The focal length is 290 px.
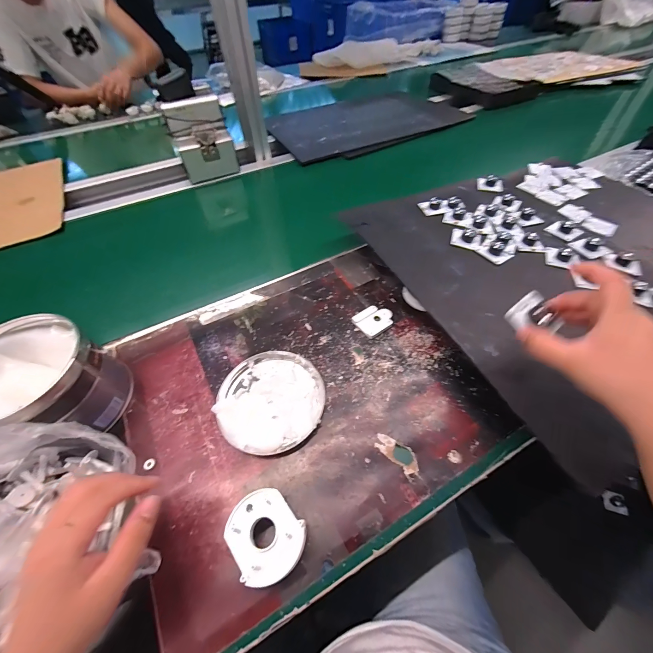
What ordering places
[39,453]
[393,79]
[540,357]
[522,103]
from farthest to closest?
1. [393,79]
2. [522,103]
3. [39,453]
4. [540,357]

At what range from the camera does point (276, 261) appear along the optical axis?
42.18 inches

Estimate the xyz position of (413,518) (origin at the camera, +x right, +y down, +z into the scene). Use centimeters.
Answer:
(8.7, 19.2, 29.2)

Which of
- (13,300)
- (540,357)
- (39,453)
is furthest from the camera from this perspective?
(13,300)

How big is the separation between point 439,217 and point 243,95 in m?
0.55

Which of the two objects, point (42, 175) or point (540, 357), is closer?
point (540, 357)

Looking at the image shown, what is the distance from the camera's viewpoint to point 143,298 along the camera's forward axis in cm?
94.1

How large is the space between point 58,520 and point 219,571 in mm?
145

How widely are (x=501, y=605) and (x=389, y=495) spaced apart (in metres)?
0.79

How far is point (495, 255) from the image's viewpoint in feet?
1.45

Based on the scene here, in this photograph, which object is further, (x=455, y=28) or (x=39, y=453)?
(x=455, y=28)

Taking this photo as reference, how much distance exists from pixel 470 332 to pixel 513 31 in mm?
2380

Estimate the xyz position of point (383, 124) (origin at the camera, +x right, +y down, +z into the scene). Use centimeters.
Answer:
(17.5, -61.7, 89.1)

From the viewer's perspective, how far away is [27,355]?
13.41 inches

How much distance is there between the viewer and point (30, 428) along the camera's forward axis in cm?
26.9

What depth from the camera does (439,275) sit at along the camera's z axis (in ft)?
1.36

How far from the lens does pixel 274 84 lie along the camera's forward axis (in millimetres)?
1174

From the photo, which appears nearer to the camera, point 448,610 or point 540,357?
point 540,357

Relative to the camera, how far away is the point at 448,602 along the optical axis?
1.293 ft

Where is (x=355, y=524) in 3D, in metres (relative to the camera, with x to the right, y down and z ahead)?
(0.029, 0.196, 0.289)

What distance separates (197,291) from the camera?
1.03 m

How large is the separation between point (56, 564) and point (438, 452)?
330 mm

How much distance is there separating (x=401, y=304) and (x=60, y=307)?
3.063ft
